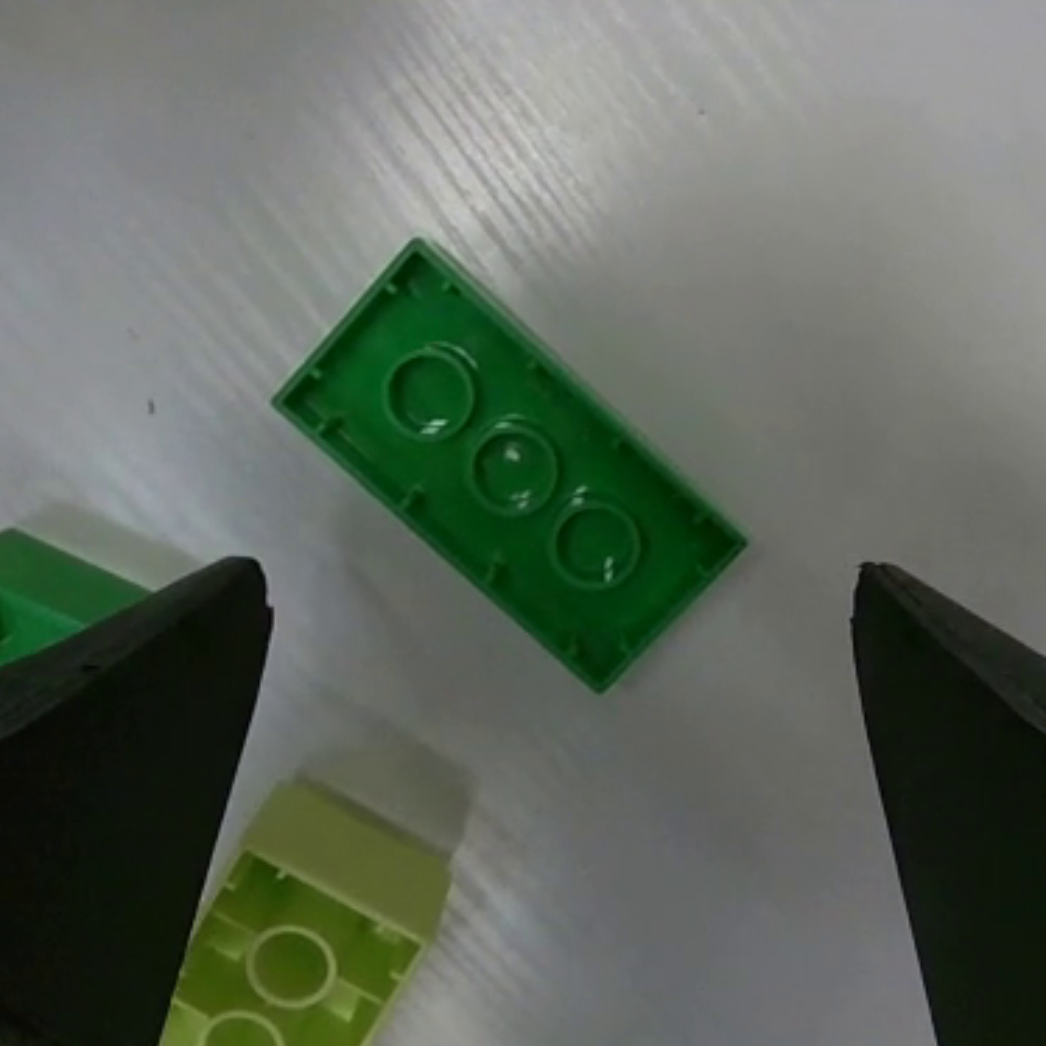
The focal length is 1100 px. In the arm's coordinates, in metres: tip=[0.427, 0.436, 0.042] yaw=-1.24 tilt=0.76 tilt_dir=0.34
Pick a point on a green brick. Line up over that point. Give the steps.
Green brick: pixel (440, 404)
Spot straight below the gripper: (559, 569)
Offset right in the image: about -0.017 m
Offset up in the image: about 0.024 m
Image right, in the arm's axes = (cos(yaw), sin(yaw)) = (cos(-1.24), sin(-1.24)) = (0.325, -0.946)
Image up, in the arm's axes = (-sin(yaw), cos(yaw)) = (0.946, 0.325)
Move = offset right * image right + offset up * image up = -0.017 * (0.325, -0.946) + 0.024 * (0.946, 0.325) = (0.017, 0.024) m
Target = tip + move = (0.427, 0.436) + (0.017, 0.024) = (0.444, 0.460) m
Distance to move = sqrt(0.017^2 + 0.024^2) = 0.029 m
Already lined up (within 0.02 m)? 0.029 >= 0.02, so no
